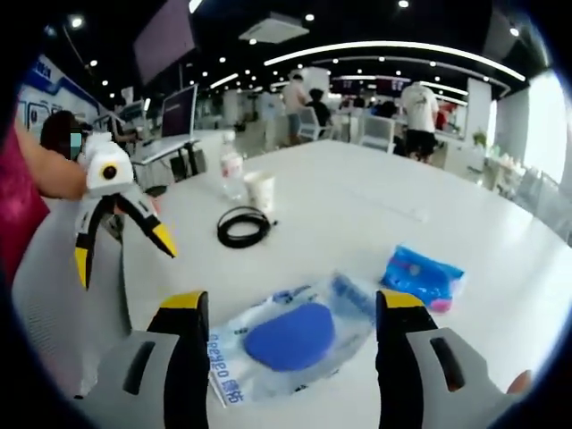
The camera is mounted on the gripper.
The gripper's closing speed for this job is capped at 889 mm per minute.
1. Distance of the spot at pixel x=345, y=357 from the lens? Give it in mm. Leave out the unit.
147
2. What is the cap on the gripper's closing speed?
889 mm per minute
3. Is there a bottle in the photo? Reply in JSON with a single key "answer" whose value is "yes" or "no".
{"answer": "yes"}
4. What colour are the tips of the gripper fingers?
The tips of the gripper fingers are yellow.
5. Is the spot at pixel x=345, y=330 nearer the camera than the spot at pixel x=298, y=204, or is it the reverse?
spot at pixel x=345, y=330
6. From the camera, how far is the spot at pixel x=288, y=49? Give it in mm. Leave out the unit.
3466
7. distance camera the small pouch located at x=420, y=275
Give it in mm. Leave out the unit.
228
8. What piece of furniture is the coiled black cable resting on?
The coiled black cable is resting on a white table.
